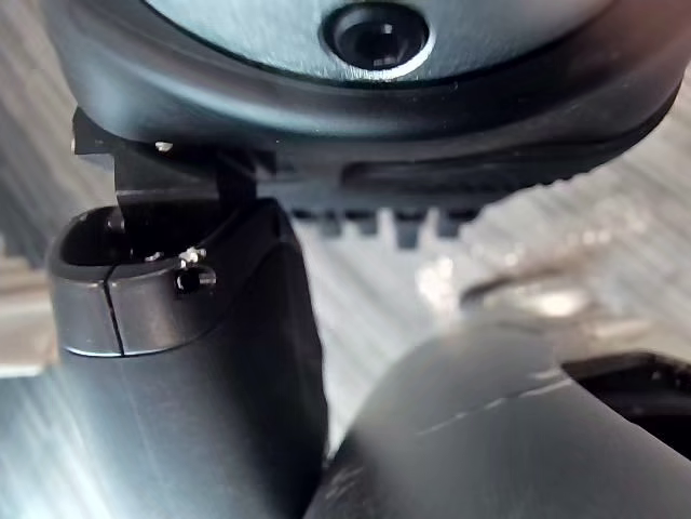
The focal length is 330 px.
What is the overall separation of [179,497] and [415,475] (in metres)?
0.042

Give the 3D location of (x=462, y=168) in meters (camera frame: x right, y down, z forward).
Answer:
(0.022, -0.019, 0.064)

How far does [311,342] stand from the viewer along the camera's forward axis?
72 millimetres

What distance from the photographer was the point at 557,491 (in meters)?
0.047

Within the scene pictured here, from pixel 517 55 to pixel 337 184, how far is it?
3.9cm

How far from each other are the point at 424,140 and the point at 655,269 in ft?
2.251

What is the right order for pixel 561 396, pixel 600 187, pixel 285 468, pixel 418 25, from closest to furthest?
pixel 418 25 < pixel 285 468 < pixel 561 396 < pixel 600 187

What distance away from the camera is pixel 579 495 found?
0.063 m

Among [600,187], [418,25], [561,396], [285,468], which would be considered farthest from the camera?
[600,187]

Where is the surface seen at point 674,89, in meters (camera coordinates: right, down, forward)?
(0.055, -0.030, 0.054)

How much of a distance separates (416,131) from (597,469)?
0.079m

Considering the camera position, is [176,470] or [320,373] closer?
[176,470]

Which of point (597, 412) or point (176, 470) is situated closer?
point (176, 470)

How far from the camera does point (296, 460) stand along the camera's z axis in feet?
0.212

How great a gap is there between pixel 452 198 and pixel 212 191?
0.162 ft

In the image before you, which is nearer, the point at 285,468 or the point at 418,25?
the point at 418,25

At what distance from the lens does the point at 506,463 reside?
0.179 feet

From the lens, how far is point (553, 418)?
3.11 inches

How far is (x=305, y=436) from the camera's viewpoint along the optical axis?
0.220ft

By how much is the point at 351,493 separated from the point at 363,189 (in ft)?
0.209

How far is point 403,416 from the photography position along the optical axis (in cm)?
9.8

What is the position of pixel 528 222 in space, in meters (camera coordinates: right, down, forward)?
(0.322, -0.076, 0.594)

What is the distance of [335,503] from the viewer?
2.56 inches
